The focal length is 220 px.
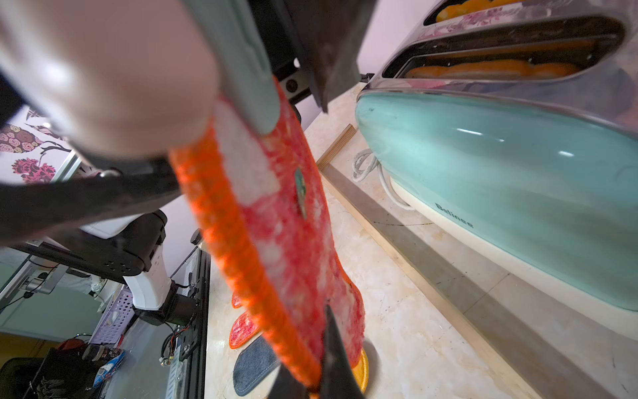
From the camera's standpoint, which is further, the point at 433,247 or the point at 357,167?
the point at 357,167

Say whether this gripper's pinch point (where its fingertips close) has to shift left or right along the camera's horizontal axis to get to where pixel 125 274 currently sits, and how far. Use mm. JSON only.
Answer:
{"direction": "left", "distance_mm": 291}

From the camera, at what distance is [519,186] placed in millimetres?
133

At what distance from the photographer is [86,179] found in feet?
0.20

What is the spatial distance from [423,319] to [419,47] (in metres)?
0.27

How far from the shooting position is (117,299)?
0.83 meters

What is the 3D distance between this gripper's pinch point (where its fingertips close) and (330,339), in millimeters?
21

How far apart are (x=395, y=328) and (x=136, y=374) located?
2.581ft

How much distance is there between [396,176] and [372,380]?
232mm

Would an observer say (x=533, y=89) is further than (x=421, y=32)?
No

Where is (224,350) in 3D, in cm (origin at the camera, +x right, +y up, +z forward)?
(-17.7, -30.3, 45.8)

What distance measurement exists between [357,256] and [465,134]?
25.8 centimetres

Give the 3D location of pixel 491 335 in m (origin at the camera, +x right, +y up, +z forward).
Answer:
(0.174, -0.129, 0.215)

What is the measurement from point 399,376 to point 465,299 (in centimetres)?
10.7

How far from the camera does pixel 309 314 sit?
0.07 metres

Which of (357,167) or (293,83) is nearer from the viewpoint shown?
(293,83)

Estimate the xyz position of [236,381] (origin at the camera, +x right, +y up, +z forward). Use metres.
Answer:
(-0.128, -0.307, 0.387)

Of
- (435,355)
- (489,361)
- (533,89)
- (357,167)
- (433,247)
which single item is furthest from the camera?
(357,167)

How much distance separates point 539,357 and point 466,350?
0.174 feet

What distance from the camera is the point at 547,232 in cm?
14.5

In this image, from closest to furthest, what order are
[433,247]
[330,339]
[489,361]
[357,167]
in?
[330,339], [489,361], [433,247], [357,167]

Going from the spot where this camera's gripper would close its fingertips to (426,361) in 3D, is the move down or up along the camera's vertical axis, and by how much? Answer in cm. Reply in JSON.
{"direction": "down", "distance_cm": 11.8}

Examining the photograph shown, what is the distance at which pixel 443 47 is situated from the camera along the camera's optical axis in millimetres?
191

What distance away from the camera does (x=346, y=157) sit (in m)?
0.52

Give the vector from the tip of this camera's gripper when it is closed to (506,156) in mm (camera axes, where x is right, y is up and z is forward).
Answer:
(110, 69, 30)

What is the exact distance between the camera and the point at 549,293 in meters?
0.19

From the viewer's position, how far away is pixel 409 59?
0.22 m
